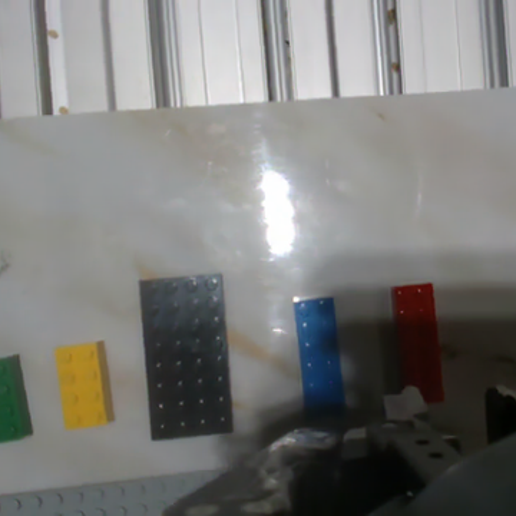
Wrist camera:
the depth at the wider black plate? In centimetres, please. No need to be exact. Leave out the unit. 26
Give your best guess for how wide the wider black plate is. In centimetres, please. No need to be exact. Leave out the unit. 3
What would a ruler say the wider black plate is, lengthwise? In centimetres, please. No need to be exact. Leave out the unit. 6
